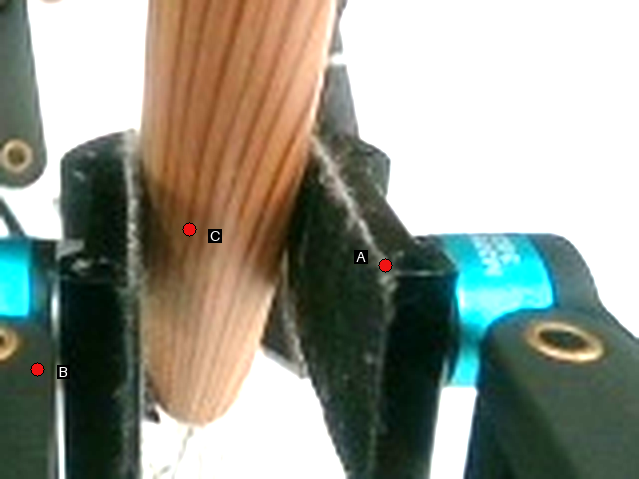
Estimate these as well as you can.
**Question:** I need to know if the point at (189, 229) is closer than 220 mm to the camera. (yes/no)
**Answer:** Yes

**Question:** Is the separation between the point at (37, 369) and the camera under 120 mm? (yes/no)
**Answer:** Yes

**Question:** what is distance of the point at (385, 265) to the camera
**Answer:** 75 mm

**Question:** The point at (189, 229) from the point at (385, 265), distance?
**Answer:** 23 mm

